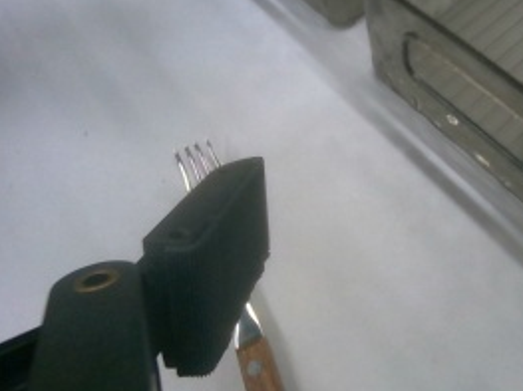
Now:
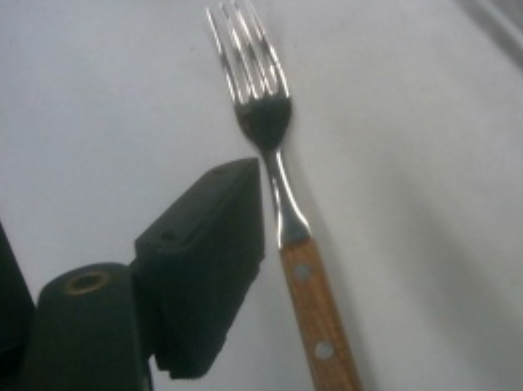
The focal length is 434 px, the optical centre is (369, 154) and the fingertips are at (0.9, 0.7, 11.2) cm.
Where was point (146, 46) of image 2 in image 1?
[124, 182]
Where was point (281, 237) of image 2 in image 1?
[238, 338]
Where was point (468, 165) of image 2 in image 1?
[391, 261]
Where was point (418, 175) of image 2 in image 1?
[352, 273]
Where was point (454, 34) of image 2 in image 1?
[375, 154]
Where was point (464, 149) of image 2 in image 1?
[388, 248]
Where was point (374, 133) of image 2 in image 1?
[314, 241]
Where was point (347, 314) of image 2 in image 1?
out of view
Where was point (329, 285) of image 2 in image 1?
[279, 376]
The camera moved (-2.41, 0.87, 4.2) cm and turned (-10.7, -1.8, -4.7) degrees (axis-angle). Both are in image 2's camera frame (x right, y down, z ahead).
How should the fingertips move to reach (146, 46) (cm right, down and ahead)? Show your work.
In image 1: (124, 182)
Lens distortion: small
With the camera's turn undone = (124, 182) rotated by (10.7, 1.8, 4.7) degrees = (141, 81)
Parallax in y = 81 - 46 = 35 px
Pixels from centre = 81 - 154 = -73 px
Depth = (focal length * move down - pixels from centre * move ahead) / parallax = (434 * 0.87 - (-73) * 4.2) / 35 = (377.58 - (-306.6)) / 35 = 684.18 / 35 = 19.5 cm
Right of the camera = (x - centre x) * depth / focal length = (146 - 369) * 19.5 / 434 = -10.0 cm
Down from the camera = (y - centre y) * depth / focal length = (46 - 154) * 19.5 / 434 = -4.9 cm
Offset = (right, down, depth) - fingertips = (-10.0, -4.9, 19.5) - (0.9, 0.7, 11.2) = (-10.9, -5.6, 8.3) cm
Between the fingers? no
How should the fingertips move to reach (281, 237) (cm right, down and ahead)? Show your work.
In image 1: (238, 338)
Lens distortion: small
With the camera's turn undone = (238, 338) rotated by (10.7, 1.8, 4.7) degrees = (249, 238)
Parallax in x = 249 - 281 = -32 px
Pixels from centre = 249 - 369 = -120 px
Depth = (focal length * move right - pixels from centre * move ahead) / parallax = (434 * (-2.41) - (-120) * 4.2) / (-32) = (-1045.94 - (-504)) / (-32) = -541.94 / (-32) = 16.9 cm
Right of the camera = (x - centre x) * depth / focal length = (281 - 369) * 16.9 / 434 = -3.4 cm
Down from the camera = (y - centre y) * depth / focal length = (237 - 154) * 16.9 / 434 = 3.2 cm
Offset = (right, down, depth) - fingertips = (-3.4, 3.2, 16.9) - (0.9, 0.7, 11.2) = (-4.3, 2.5, 5.7) cm
Between the fingers? no
